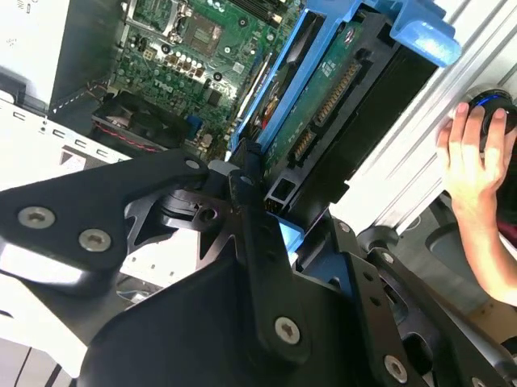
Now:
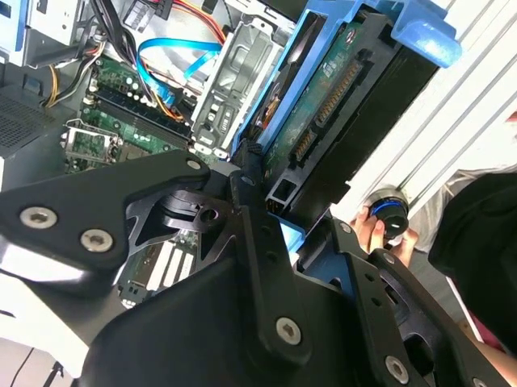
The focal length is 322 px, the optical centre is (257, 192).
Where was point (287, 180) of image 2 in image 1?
moved
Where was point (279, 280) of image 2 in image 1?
on the gripper
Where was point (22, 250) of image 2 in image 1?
on the gripper
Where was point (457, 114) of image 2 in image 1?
out of view
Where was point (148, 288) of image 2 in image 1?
hidden
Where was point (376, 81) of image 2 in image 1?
moved
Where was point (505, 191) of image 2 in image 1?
out of view
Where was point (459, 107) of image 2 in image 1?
out of view
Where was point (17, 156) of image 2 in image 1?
out of view
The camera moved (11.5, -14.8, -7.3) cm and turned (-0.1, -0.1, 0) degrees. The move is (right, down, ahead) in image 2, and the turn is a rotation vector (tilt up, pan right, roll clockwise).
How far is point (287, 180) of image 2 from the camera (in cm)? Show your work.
In image 1: it moved, so can't triangulate
Estimated depth: about 12.1 cm
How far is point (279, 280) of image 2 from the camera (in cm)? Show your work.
In image 1: it moves with the camera, so can't triangulate
Estimated depth: about 7.5 cm
